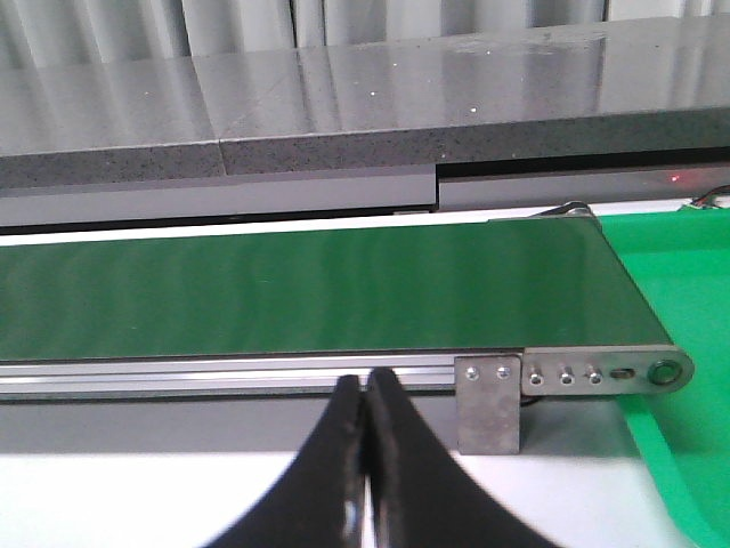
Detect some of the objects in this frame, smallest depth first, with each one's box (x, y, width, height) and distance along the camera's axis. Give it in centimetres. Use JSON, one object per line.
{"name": "metal bracket", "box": [521, 345, 174, 51], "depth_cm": 27.3}
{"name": "metal bracket", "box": [455, 355, 66, 99], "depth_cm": 29.0}
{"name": "bright green panel", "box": [0, 217, 667, 143], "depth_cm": 33.2}
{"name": "bright green panel", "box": [601, 211, 129, 336], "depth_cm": 45.7}

